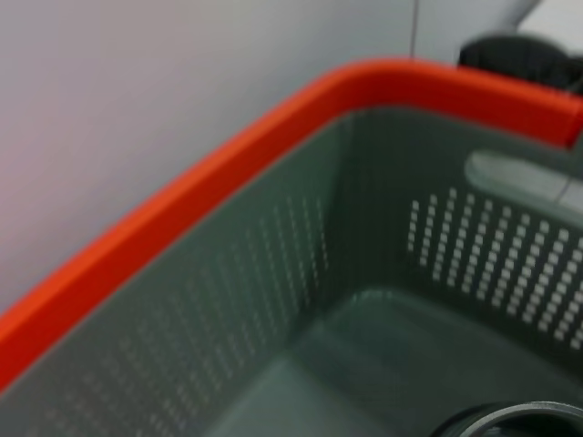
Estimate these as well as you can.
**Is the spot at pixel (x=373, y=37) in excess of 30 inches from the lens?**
no

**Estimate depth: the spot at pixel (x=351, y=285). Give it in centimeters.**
40.2 centimeters

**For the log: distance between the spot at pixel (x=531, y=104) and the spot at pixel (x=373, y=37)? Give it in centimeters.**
16.0 centimeters

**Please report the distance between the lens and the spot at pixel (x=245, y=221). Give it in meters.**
0.280 meters

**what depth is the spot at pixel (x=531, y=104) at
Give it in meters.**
0.256 meters

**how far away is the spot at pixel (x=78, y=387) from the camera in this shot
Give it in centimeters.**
24.2 centimeters

